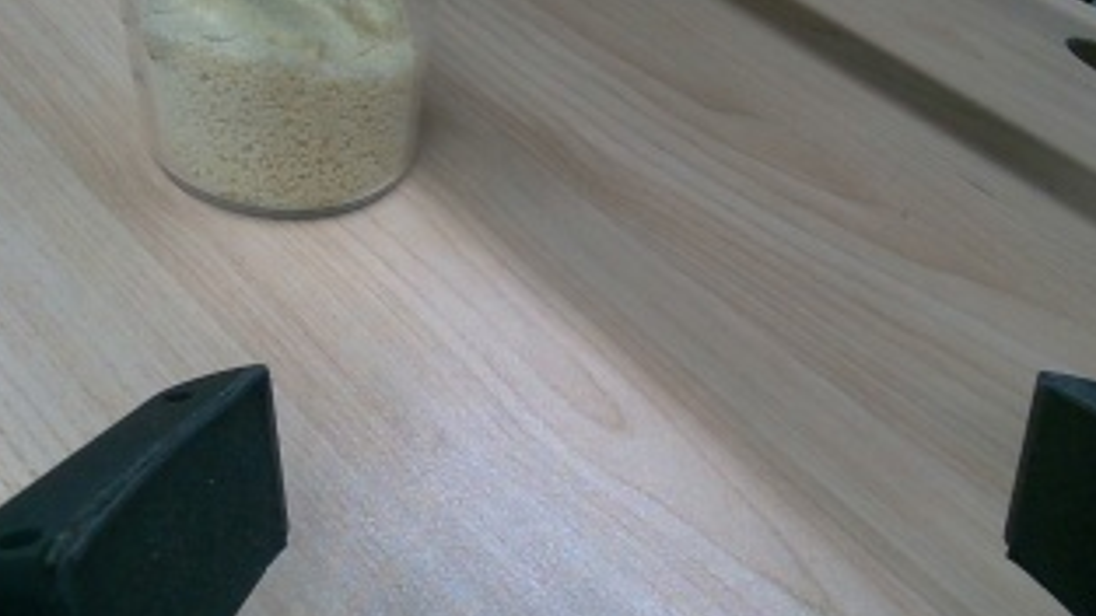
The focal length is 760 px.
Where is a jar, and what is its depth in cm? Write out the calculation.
Location: (274, 5)
Opposite edges: (134, 68), (421, 68)
Size in the image = 421 - 134 = 287 px
True size ~ 5.4 cm
Depth = focal length * true size / size in the image = 760 * 5.4 / 287 = 14.3 cm
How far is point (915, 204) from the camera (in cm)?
23.1
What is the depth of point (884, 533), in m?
0.14
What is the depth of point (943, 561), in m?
0.14
